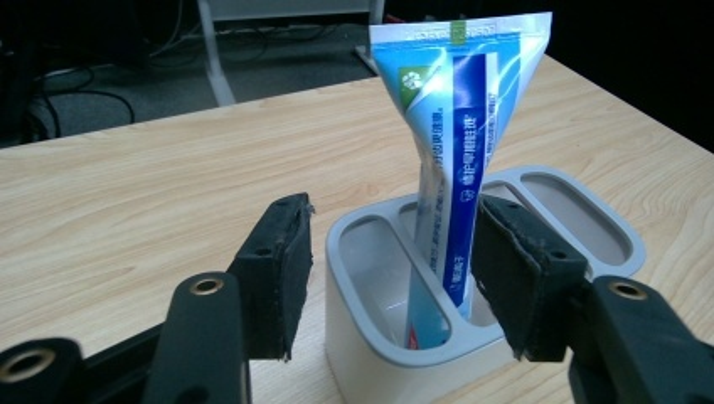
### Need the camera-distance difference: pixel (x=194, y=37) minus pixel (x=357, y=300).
150.5 centimetres

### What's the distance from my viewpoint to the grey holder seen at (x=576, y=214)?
20.0 centimetres

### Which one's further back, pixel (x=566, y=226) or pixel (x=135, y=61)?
pixel (x=135, y=61)

